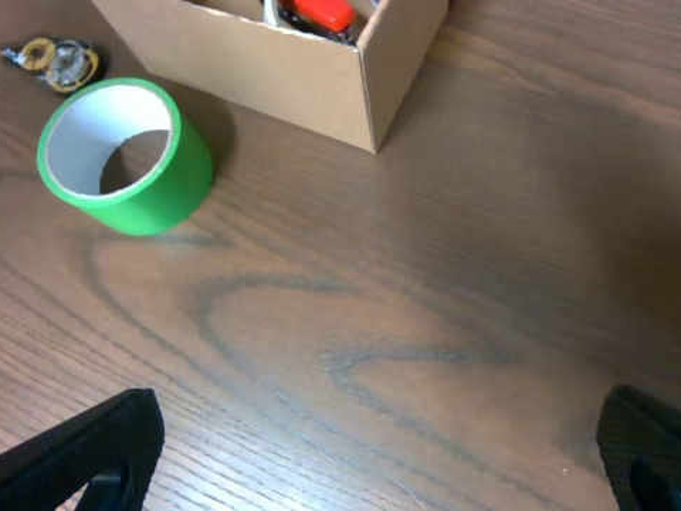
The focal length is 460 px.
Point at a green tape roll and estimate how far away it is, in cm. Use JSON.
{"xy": [124, 107], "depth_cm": 30.4}
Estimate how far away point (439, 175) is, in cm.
30.6
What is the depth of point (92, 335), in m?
0.288
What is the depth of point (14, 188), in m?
0.325
